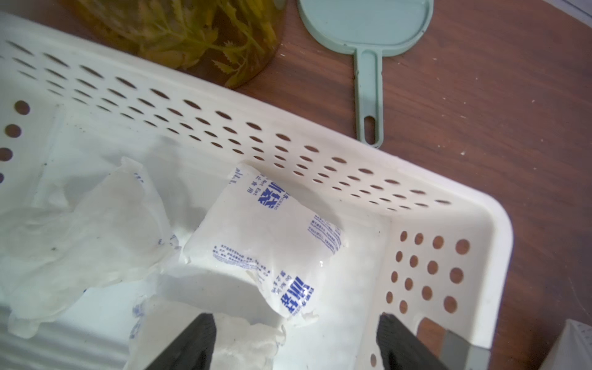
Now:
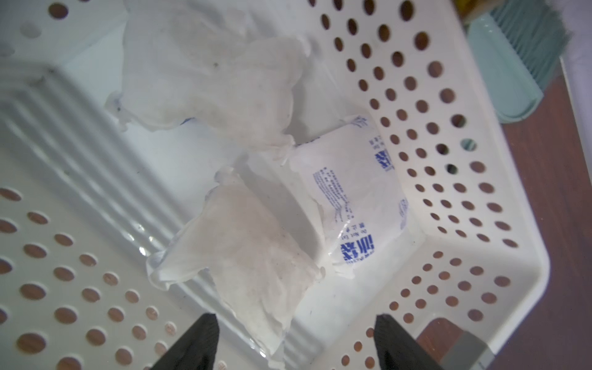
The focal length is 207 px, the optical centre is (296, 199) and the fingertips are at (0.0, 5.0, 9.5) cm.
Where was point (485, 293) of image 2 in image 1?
[451, 269]
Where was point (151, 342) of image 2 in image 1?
out of view
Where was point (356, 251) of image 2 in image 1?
[293, 300]
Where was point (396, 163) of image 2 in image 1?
[299, 179]
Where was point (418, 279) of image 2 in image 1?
[395, 274]
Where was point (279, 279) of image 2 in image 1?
out of view
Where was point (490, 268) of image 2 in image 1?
[447, 233]
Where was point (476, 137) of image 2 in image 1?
[309, 142]
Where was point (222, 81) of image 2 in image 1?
[66, 257]
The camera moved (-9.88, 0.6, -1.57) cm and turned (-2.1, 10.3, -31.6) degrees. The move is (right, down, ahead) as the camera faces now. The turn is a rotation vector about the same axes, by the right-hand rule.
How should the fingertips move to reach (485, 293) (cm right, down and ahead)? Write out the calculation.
In image 1: (451, 269)
Lens distortion: small
With the camera's turn undone = (451, 269) rotated by (2.1, -10.3, 31.6) degrees = (350, 309)
Shift in x = 350 - 485 = -135 px
Pixels from centre = 350 - 296 = 54 px
Depth = (focal length * move right - pixels from centre * move ahead) / shift = (207 * (-9.88) - 54 * (-1.57)) / (-135) = (-2045.16 - (-84.78)) / (-135) = -1960.38 / (-135) = 14.5 cm
Right of the camera ~ 13.3 cm
Down from the camera ~ 6.1 cm
From the fingertips = (right, down, depth) - fingertips = (13.3, 6.1, 14.5) - (0.0, 5.0, 9.5) = (13.3, 1.1, 5.0) cm
Would the fingertips close on that exact spot? no
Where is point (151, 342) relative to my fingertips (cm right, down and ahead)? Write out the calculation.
In image 1: out of view, so can't triangulate
Estimated depth ~ 13.0 cm
Right of the camera ~ -9.1 cm
Down from the camera ~ 8.3 cm
From the fingertips = (right, down, depth) - fingertips = (-9.1, 8.3, 13.0) - (0.0, 5.0, 9.5) = (-9.1, 3.3, 3.5) cm
Would the fingertips close on that exact spot? no
